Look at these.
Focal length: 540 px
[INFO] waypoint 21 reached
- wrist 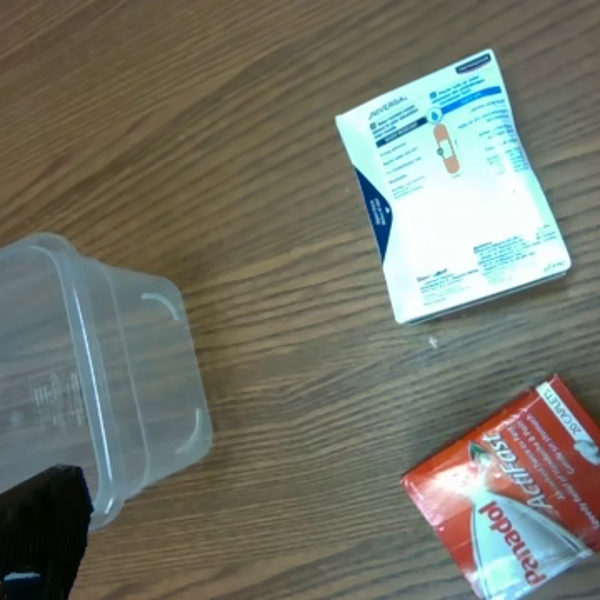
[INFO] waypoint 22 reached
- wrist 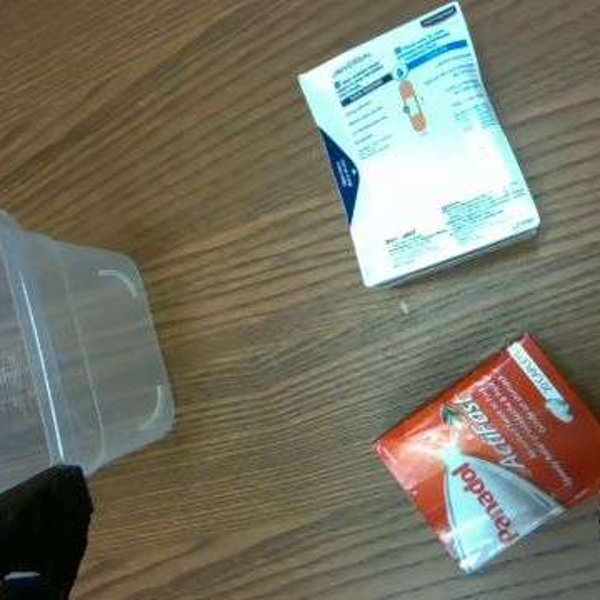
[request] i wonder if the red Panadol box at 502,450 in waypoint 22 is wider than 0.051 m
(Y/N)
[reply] Y
